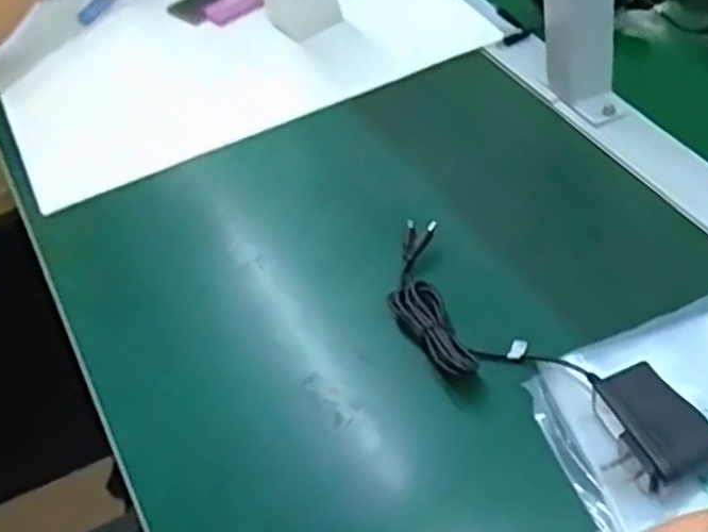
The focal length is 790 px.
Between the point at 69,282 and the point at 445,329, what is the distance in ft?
1.10

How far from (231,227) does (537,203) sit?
0.26 metres

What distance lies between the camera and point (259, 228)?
0.71m

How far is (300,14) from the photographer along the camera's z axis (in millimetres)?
838

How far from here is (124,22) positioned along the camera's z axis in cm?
88.9

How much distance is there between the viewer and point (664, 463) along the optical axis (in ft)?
1.23

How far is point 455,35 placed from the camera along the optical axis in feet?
3.27

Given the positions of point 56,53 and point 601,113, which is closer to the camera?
point 601,113

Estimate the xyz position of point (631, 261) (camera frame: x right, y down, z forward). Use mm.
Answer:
(267, -6, 726)

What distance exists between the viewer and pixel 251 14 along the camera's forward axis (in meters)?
0.84

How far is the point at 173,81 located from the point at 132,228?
0.29m

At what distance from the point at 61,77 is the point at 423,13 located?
385mm

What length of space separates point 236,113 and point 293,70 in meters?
0.09

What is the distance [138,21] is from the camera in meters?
0.89

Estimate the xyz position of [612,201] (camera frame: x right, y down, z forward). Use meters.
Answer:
(0.241, -0.060, 0.712)

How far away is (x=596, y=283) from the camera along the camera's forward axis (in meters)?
0.72

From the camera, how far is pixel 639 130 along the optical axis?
0.63 m

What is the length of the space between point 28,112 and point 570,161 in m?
0.53

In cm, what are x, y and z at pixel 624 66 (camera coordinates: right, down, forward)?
(26.7, -19.5, 76.4)
